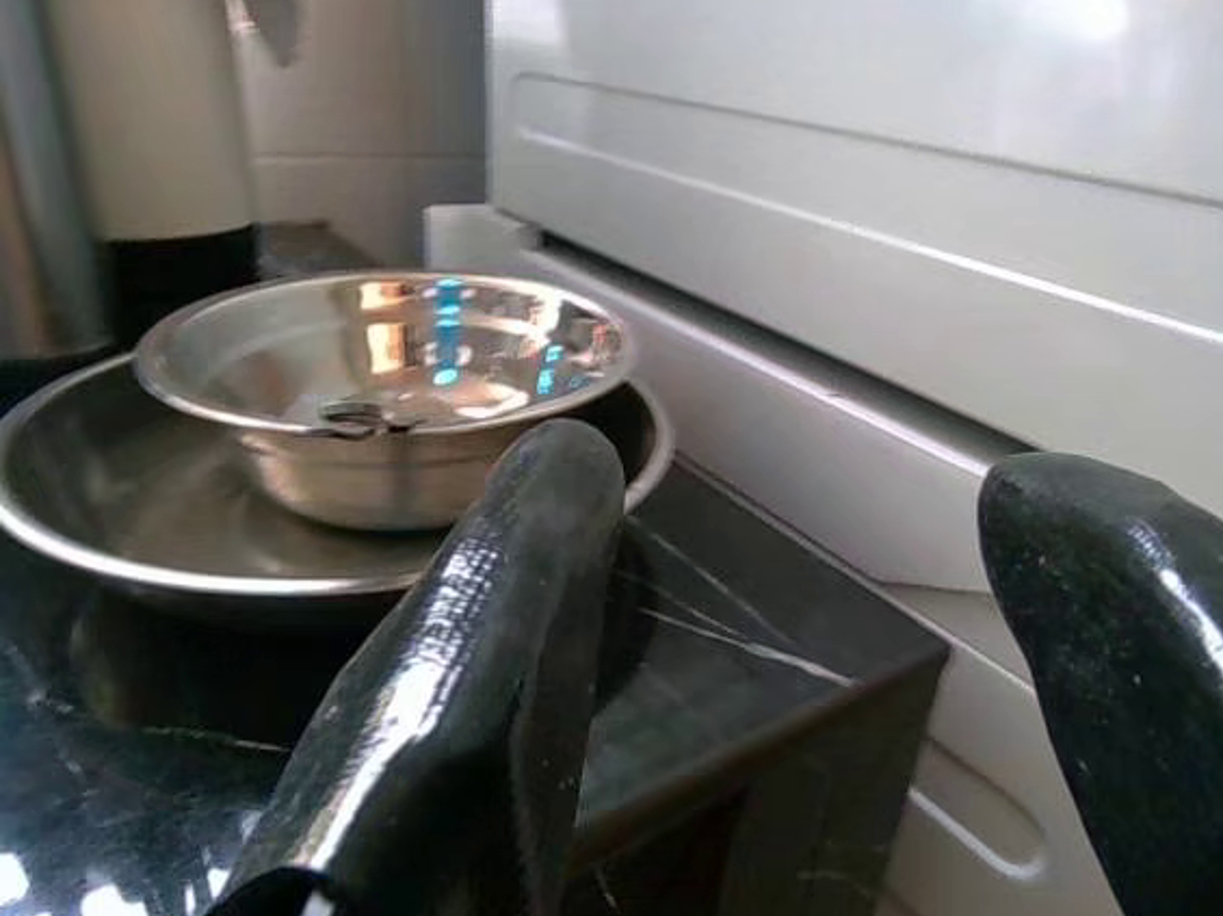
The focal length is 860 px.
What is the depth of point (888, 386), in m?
0.329
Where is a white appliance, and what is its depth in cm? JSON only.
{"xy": [925, 213], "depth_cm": 28.8}
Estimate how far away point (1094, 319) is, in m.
0.248
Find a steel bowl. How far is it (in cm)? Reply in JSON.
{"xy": [373, 393], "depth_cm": 30.1}
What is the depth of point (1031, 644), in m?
0.082
